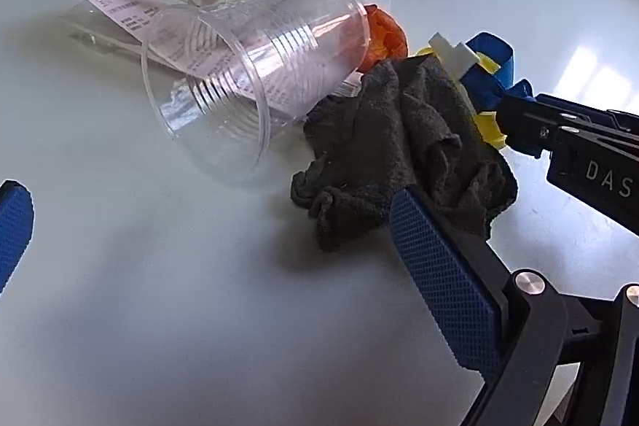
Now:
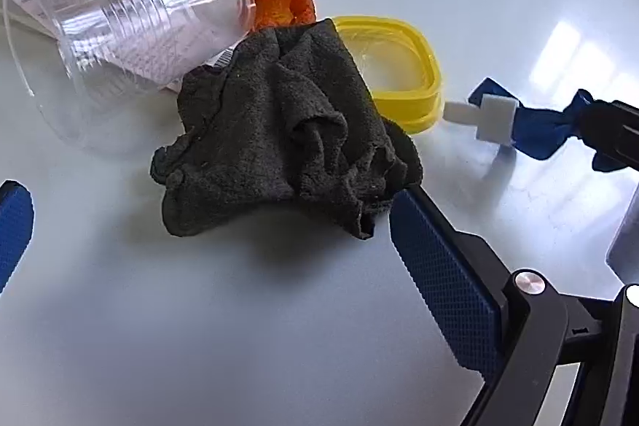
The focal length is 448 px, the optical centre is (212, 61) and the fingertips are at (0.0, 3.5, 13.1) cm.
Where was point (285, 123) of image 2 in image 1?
[418, 146]
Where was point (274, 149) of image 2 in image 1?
[410, 169]
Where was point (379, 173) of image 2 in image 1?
[488, 186]
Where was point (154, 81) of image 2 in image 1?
[279, 110]
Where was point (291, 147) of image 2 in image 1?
[418, 167]
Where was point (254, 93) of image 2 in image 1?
[390, 120]
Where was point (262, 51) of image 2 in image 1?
[389, 83]
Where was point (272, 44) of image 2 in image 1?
[394, 76]
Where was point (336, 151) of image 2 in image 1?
[452, 169]
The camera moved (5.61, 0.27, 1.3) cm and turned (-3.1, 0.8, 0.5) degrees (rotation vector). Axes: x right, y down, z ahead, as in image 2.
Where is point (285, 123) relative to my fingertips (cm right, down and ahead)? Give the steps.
In image 1: (418, 146)
Lens distortion: too large to triangulate
Depth: about 15.7 cm
Right of the camera = (x - centre x) * depth / focal length = (285 - 212) * 15.7 / 448 = 2.6 cm
Down from the camera = (y - centre y) * depth / focal length = (123 - 61) * 15.7 / 448 = 2.2 cm
Offset = (right, down, depth) - fingertips = (2.6, 2.2, 15.7) - (0.0, 3.5, 13.1) = (2.6, -1.3, 2.6) cm
Between the fingers? no
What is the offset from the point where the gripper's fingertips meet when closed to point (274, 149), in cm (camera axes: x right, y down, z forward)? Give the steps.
In image 1: (410, 169)
Lens distortion: too large to triangulate
Depth: about 15.3 cm
Right of the camera = (x - centre x) * depth / focal length = (274 - 212) * 15.3 / 448 = 2.1 cm
Down from the camera = (y - centre y) * depth / focal length = (149 - 61) * 15.3 / 448 = 3.0 cm
Offset = (right, down, depth) - fingertips = (2.1, 3.0, 15.3) - (0.0, 3.5, 13.1) = (2.1, -0.5, 2.2) cm
Between the fingers? no
